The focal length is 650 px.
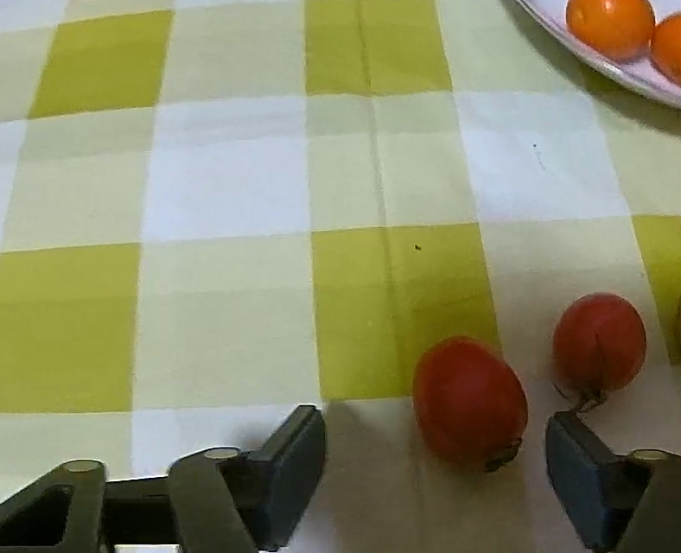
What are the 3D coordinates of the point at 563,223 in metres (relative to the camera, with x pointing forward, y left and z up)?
(0.213, -0.077, 0.019)

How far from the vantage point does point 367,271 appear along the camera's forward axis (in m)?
0.20

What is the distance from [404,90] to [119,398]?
14.9 centimetres

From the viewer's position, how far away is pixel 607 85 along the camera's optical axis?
240 mm

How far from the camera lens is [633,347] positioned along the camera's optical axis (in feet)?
0.57

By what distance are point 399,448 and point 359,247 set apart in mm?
66

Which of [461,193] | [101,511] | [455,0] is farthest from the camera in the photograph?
[455,0]

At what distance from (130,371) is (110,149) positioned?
0.279 ft

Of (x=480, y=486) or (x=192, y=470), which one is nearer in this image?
(x=192, y=470)

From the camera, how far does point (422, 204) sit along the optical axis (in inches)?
8.49

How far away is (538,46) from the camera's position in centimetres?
24.8

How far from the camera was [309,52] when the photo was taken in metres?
0.25

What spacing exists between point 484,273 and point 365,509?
84 millimetres

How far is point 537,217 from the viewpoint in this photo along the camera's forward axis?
21.4 cm

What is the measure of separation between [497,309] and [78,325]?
0.13 m

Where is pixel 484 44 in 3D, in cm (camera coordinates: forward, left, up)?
(24.8, -5.7, 9.5)

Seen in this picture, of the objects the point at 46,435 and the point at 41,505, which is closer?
the point at 41,505

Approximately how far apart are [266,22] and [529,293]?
6.02 inches

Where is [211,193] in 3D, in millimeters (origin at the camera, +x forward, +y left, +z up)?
(217, 44, 28)

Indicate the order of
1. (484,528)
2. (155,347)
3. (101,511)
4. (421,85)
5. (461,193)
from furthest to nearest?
(421,85), (461,193), (155,347), (484,528), (101,511)

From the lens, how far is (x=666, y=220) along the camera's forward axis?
21.3cm

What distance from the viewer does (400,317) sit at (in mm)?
198

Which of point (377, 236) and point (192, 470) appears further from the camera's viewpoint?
point (377, 236)
